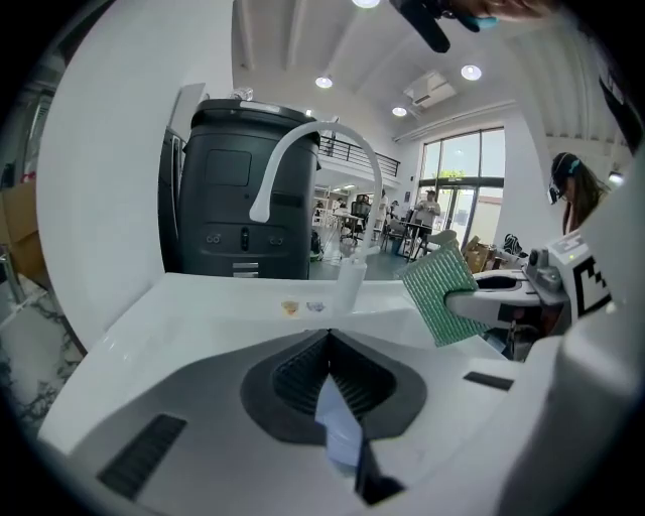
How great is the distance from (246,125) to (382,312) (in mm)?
740

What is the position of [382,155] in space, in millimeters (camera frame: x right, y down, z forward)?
(2419, -4256, 5521)

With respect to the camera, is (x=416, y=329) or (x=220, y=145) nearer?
(x=416, y=329)

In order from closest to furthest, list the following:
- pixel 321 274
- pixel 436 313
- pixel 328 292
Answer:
pixel 436 313 → pixel 328 292 → pixel 321 274

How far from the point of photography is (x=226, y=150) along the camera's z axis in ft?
1.344

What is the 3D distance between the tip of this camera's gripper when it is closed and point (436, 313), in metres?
0.138

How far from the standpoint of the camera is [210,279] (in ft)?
1.008

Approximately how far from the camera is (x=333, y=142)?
16.862 feet

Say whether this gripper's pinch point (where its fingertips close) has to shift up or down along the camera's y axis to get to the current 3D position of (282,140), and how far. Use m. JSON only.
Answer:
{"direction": "up", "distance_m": 0.223}

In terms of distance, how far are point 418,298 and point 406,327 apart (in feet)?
0.857

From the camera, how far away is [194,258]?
1.567 feet

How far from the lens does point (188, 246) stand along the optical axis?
0.461 m

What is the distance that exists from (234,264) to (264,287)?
29.0 cm

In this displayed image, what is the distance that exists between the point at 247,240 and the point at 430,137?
751.7cm

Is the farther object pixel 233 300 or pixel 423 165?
pixel 423 165

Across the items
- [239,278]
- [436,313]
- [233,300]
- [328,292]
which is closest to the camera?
[436,313]

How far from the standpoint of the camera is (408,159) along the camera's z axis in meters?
5.638

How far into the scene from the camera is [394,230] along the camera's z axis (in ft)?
12.832

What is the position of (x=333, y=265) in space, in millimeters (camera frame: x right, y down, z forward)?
(117, 144, 2264)

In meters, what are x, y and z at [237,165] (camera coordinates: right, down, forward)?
(-0.307, -0.316, 0.441)

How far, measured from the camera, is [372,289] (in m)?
0.422

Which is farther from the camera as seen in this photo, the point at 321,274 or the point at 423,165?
the point at 423,165

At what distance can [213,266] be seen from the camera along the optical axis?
510 millimetres

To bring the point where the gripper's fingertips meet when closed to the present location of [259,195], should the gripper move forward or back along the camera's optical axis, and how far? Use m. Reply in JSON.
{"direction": "forward", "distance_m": 0.093}

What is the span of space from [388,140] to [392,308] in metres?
7.622

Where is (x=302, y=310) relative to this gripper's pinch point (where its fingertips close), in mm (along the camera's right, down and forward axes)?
(-56, 66, 205)

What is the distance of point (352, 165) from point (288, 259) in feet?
20.613
